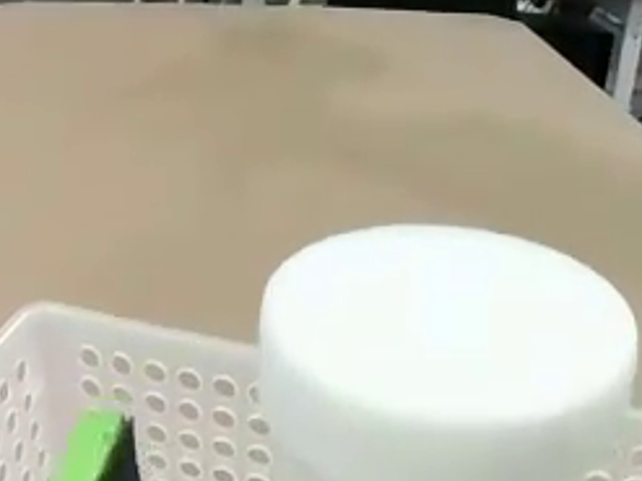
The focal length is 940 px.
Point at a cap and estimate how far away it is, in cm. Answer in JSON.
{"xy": [443, 365], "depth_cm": 11.7}
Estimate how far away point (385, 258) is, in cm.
14.2
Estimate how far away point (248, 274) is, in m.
0.48
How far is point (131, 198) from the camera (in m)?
0.54
